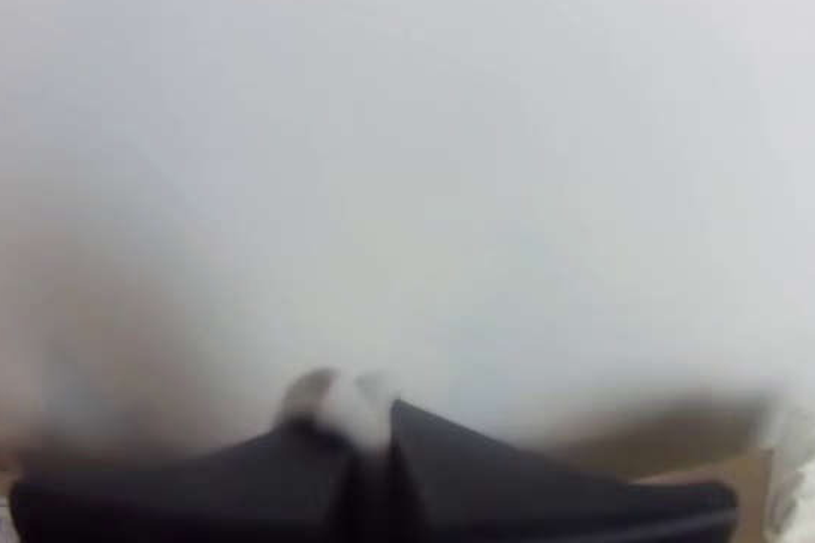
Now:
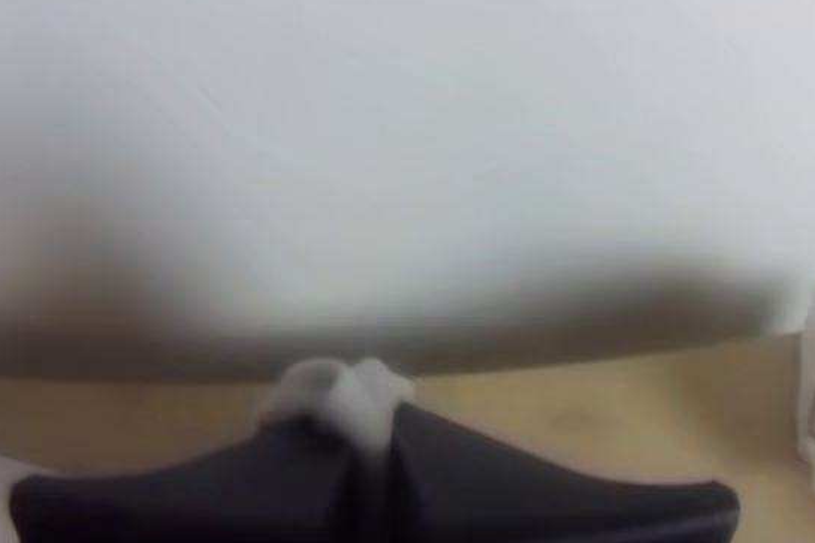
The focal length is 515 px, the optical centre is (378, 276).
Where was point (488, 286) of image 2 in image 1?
[539, 420]
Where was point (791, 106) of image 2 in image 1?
[777, 267]
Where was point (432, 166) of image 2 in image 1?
[501, 339]
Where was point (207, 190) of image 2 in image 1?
[317, 353]
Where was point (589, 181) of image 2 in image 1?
[618, 342]
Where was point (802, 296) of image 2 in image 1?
[790, 402]
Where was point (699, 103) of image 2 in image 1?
[703, 278]
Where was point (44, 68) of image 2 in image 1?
[168, 243]
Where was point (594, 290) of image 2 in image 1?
[620, 417]
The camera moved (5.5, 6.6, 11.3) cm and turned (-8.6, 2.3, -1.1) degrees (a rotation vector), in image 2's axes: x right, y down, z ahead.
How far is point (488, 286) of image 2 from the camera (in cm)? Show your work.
In image 1: (539, 420)
Lens distortion: too large to triangulate
Depth by eye ≈ 40.9 cm
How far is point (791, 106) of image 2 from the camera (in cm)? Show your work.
In image 1: (777, 267)
Lens distortion: too large to triangulate
Depth by eye ≈ 27.2 cm
